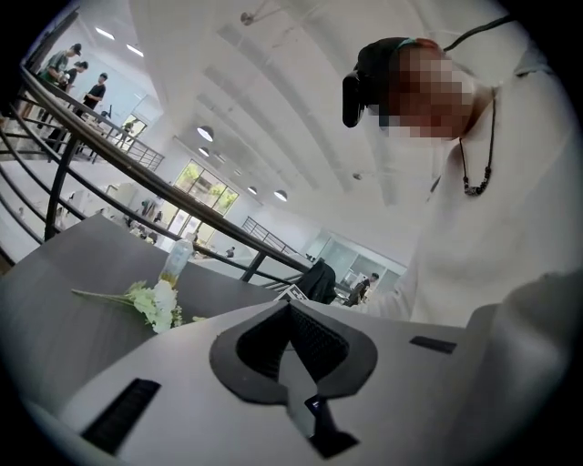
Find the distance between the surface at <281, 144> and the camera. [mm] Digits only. 3968
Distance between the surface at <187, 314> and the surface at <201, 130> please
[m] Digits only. 4.179
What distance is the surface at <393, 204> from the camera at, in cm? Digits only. 323.6
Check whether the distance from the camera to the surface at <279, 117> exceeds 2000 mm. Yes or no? Yes.
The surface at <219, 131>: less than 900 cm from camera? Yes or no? Yes.
